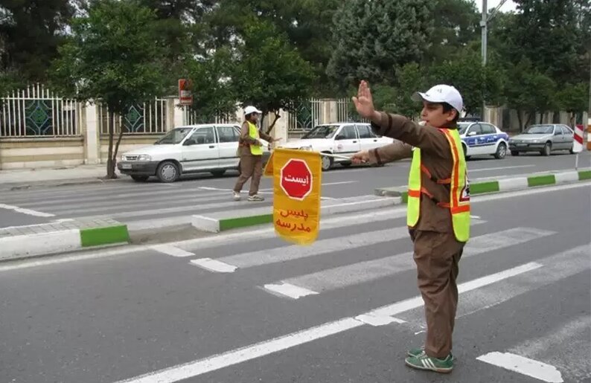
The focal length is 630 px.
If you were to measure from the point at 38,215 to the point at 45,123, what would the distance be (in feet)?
39.2

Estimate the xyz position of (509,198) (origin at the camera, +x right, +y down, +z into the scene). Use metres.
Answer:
(4.20, 0.15, 12.44)

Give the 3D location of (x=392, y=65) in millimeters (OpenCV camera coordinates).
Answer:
(5250, -6799, 34219)

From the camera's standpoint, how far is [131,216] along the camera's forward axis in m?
10.9

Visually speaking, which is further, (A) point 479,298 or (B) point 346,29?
(B) point 346,29

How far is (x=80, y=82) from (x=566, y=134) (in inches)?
881

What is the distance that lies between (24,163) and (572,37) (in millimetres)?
36652

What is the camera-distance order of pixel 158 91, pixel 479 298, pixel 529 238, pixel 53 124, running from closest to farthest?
pixel 479 298, pixel 529 238, pixel 158 91, pixel 53 124

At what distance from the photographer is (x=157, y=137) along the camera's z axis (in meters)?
24.9

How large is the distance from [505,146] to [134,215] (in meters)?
20.0

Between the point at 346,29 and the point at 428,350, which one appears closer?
the point at 428,350

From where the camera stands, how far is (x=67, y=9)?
3247 centimetres

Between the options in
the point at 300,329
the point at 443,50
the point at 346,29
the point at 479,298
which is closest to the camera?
the point at 300,329

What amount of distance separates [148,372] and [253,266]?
290cm

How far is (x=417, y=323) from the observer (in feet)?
16.5

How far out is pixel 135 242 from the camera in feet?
27.1

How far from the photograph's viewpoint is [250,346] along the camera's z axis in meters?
4.53

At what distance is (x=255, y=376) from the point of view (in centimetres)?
401

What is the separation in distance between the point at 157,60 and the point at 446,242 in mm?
17490

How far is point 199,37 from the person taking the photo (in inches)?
1422

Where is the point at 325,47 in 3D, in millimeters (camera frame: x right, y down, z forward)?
(1857, -8850, 39000)

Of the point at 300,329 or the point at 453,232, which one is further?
the point at 300,329

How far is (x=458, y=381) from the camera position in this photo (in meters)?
3.99
